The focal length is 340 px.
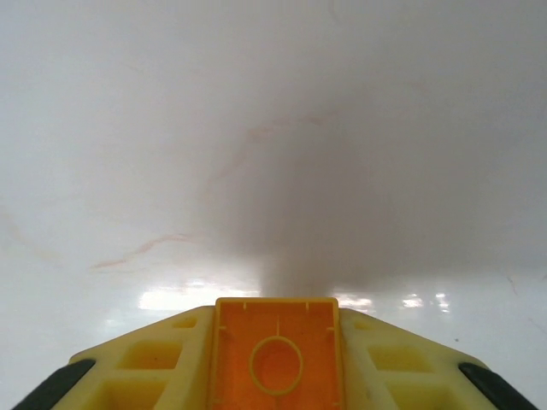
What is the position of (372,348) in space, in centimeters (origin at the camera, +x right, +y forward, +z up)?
(2.1, 7.0, -3.0)

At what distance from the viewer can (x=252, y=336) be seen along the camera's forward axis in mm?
86

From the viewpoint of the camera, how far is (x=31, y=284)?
138 millimetres

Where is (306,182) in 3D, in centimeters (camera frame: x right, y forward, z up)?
(1.1, 11.0, 0.7)

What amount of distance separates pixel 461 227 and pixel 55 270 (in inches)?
5.95

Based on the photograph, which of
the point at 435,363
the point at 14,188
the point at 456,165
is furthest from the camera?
the point at 14,188

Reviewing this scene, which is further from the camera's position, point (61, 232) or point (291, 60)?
point (61, 232)

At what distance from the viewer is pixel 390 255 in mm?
111

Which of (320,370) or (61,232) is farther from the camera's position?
(61,232)

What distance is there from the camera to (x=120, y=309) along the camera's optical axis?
0.134 m

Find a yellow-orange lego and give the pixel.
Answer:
(276, 354)

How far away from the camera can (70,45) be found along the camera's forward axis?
0.113 m

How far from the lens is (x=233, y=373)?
8.3 centimetres

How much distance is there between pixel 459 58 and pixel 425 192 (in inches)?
1.56

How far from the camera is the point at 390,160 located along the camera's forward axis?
0.105m

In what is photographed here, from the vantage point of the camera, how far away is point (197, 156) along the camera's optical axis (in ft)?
0.375

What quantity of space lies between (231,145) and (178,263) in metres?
0.048

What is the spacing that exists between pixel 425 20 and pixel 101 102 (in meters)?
0.106
